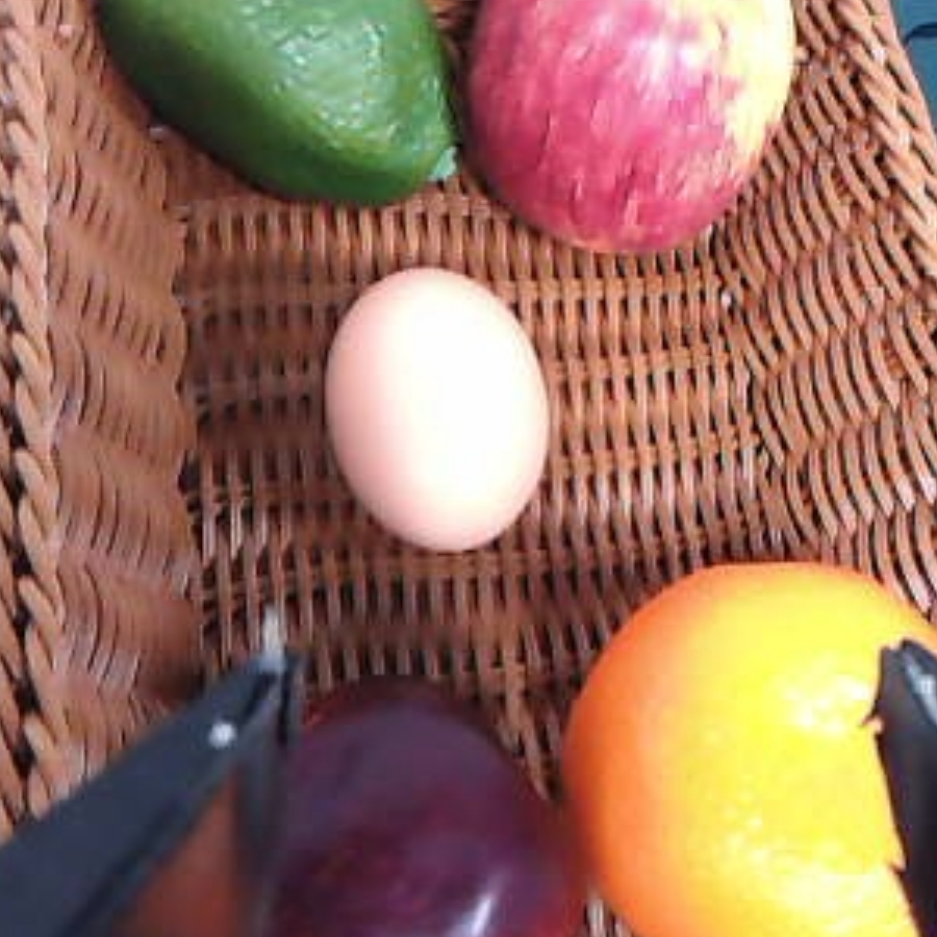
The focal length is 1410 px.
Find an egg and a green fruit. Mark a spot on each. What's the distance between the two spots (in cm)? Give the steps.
Egg: pixel (432, 373), depth ≈ 27.3 cm
Green fruit: pixel (260, 29), depth ≈ 28.5 cm
Difference across the image ≈ 7.7 cm
Depth difference = 28.5 − 27.3 = 1.2 cm
Distance = √(difference across the image² + depth difference²) = √(7.7² + 1.2²) = 7.8 cm
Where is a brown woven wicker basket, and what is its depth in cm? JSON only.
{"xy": [788, 382], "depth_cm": 32.8}
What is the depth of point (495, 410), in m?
0.273
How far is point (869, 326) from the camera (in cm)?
31.3
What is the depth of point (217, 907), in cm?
10.4
